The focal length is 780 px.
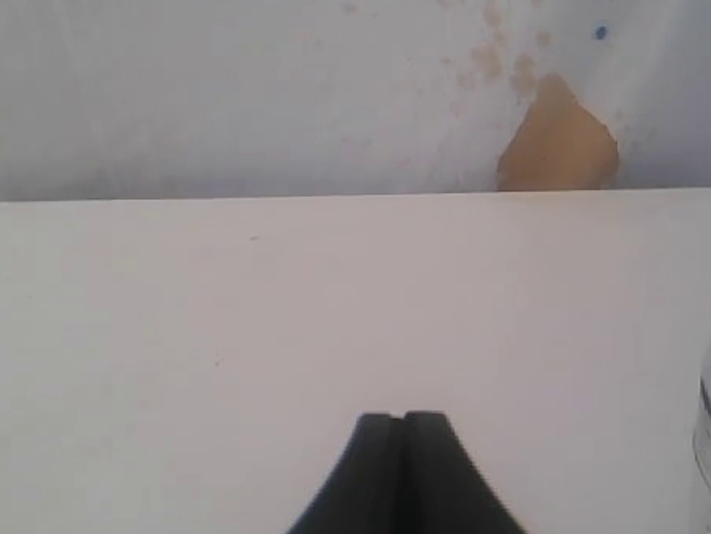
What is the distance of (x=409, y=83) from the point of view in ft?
1.997

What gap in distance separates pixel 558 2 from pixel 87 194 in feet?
1.399

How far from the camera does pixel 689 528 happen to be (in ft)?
1.004

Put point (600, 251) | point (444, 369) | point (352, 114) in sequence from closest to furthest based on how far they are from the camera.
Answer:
point (444, 369) → point (600, 251) → point (352, 114)

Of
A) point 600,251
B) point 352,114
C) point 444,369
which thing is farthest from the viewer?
point 352,114

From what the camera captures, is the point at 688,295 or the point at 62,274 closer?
the point at 688,295

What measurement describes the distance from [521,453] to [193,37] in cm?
42.4

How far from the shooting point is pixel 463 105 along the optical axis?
2.007ft

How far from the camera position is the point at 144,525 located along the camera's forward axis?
33.1 cm

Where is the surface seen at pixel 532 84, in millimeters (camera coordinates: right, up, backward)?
(137, 141, -596)

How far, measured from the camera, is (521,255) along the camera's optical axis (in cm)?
52.1

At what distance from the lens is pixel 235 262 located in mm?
542

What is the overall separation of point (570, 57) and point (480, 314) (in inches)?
9.51

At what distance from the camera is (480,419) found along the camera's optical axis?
0.373 meters

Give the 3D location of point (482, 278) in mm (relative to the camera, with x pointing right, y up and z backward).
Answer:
(81, -7, -496)

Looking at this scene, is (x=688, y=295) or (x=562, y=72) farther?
(x=562, y=72)

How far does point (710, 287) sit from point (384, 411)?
22.4 cm

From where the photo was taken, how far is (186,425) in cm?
38.8

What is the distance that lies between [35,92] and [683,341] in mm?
533

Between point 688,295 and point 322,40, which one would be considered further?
point 322,40

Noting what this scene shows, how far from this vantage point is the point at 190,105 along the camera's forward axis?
643mm

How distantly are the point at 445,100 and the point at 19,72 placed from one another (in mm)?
347

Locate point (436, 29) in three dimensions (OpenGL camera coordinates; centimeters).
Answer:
(6.1, 18.0, -58.6)
